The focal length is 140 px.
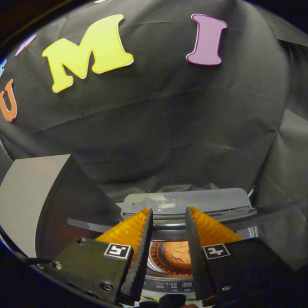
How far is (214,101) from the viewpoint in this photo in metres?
0.515

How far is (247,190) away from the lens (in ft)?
2.380

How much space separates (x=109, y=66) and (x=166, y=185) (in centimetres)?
94.4

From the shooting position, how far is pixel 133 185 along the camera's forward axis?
1062mm

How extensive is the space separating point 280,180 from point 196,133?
1.660 ft

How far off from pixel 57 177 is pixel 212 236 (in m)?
0.265

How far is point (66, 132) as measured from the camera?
0.592 m

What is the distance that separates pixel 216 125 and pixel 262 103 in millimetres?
262

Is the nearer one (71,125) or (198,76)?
(198,76)

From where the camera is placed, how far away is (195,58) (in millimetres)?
360

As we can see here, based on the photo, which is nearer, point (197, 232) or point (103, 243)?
point (103, 243)

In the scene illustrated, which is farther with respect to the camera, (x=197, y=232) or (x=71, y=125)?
(x=71, y=125)

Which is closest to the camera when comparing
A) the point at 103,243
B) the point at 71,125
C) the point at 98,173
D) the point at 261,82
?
the point at 103,243

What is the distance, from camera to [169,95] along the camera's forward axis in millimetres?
501

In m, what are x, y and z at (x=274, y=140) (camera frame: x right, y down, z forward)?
(0.528, -0.071, 0.431)

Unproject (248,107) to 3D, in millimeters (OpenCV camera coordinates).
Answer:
(396, -233, 458)

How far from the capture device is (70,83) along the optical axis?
0.387m

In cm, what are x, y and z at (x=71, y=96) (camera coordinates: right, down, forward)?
(-34.9, -26.8, 44.3)

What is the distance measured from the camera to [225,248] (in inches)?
2.21

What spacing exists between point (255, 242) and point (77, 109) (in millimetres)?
662

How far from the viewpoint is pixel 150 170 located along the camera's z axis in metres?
0.872

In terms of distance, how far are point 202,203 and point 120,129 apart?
485 mm

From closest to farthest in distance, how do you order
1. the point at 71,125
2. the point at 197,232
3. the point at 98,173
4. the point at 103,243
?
the point at 103,243
the point at 197,232
the point at 71,125
the point at 98,173
